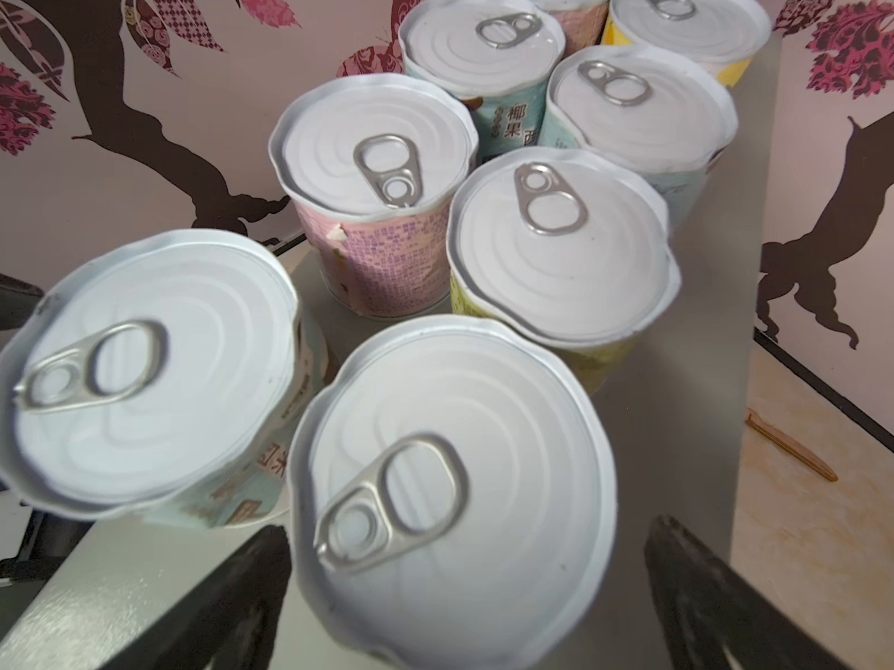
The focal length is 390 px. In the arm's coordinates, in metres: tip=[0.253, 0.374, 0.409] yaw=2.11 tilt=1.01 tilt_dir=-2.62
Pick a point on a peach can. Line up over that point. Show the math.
Peach can: pixel (449, 470)
Where the gripper would land: (462, 539)
Gap right in the picture ≈ -0.003 m
Gap up in the picture ≈ 0.012 m
Picture right, in the arm's axes = (cos(yaw), sin(yaw)) = (cos(2.11), sin(2.11)) = (-0.513, 0.858)
Picture up, in the arm's axes = (-sin(yaw), cos(yaw)) = (-0.858, -0.513)
Move = gap right * picture right + gap up * picture up = -0.003 * (-0.513, 0.858) + 0.012 * (-0.858, -0.513) = (-0.009, -0.009) m
New position = tip + move = (0.253, 0.374) + (-0.009, -0.009) = (0.244, 0.365) m
Length of the move = sqrt((-0.009)^2 + (-0.009)^2) = 0.013 m
Lined up before the move (within 0.02 m)? 0.013 < 0.02, so yes
